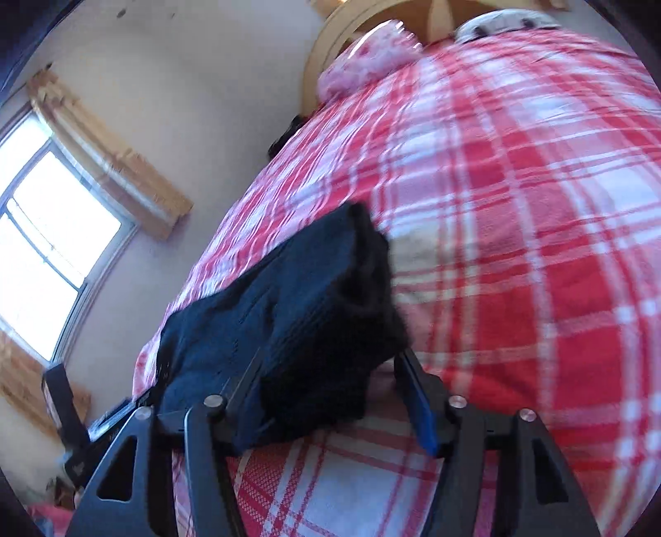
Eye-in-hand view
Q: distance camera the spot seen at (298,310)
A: 107 mm, roughly.
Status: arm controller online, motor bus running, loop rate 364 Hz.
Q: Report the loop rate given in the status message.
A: 364 Hz
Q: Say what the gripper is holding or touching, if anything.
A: A dark folded cloth, apparently
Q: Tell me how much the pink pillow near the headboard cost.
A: I can't tell the pillow's price from a photo.
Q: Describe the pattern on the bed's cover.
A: Red and white plaid
